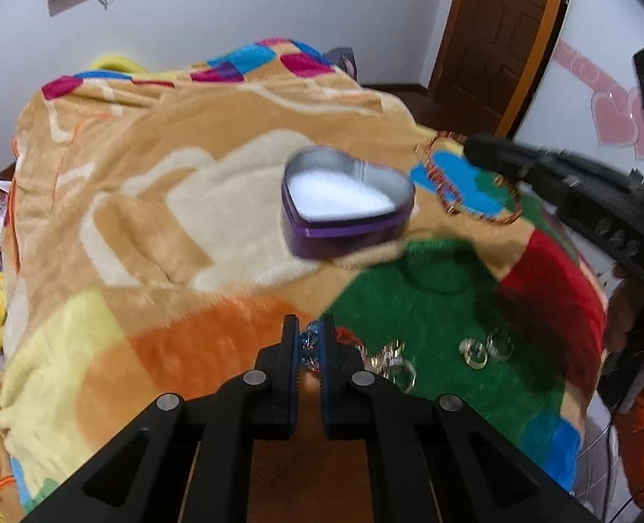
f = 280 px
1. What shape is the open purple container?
It's heart-shaped.
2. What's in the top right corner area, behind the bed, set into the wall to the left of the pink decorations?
It's a dark brown wooden door with a lighter frame.
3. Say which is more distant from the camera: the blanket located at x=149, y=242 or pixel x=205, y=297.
blanket located at x=149, y=242
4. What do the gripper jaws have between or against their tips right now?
A small piece of jewelry with blue beads or stones is at the jaw tips.
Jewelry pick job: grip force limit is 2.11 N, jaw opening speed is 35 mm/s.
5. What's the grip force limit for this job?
2.11 N
